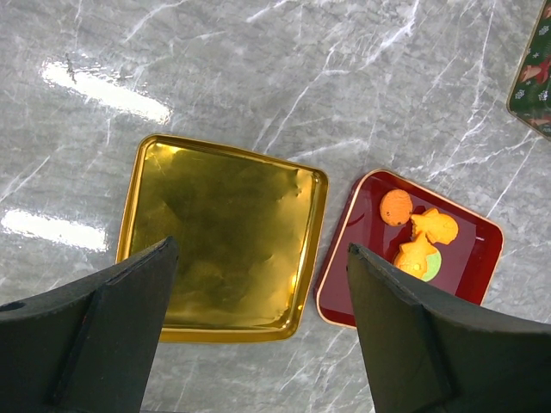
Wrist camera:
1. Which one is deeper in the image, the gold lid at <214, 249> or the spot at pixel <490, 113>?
The spot at pixel <490, 113>, by depth.
